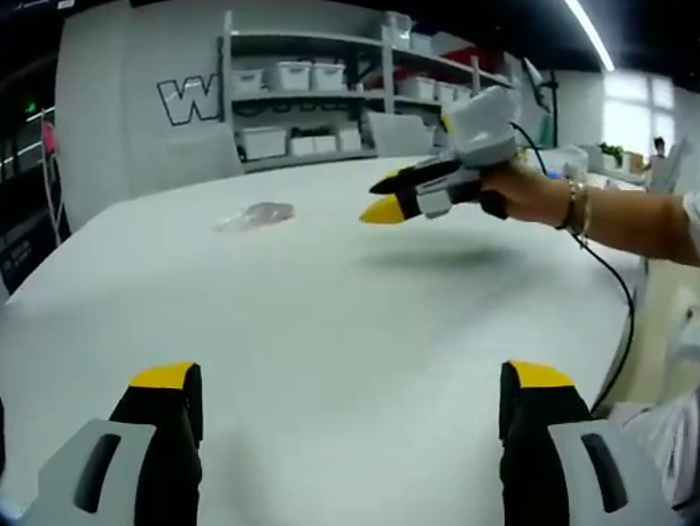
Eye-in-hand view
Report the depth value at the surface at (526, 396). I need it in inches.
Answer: About 2.9 in
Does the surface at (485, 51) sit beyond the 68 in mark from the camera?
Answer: Yes
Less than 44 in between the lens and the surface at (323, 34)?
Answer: No
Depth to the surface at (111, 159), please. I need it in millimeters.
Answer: About 1758 mm
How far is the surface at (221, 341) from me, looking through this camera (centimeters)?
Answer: About 19.2 cm
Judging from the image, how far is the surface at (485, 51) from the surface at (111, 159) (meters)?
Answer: About 5.641 m
